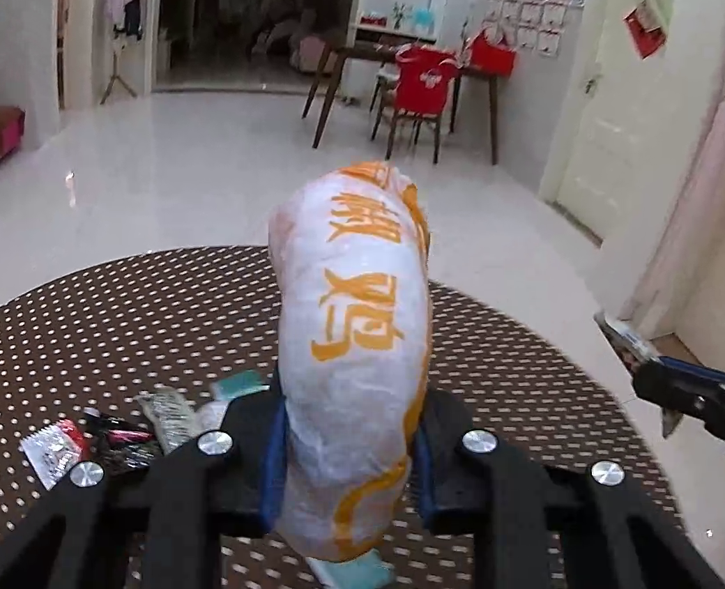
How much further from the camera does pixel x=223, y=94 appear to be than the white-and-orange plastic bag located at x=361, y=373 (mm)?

3853 mm

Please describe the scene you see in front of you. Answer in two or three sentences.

My gripper is holding a white package with orange markings above a round dark surface, where several small wrapped items are lying. Beyond it is a room with a shiny pale floor, a dark table and a chair with a red covering on its back. A pale door with a red decoration is on the right.

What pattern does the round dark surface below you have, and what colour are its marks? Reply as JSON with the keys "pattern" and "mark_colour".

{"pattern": "small repeated spots or dashes", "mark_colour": "white"}

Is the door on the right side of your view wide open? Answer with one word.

No

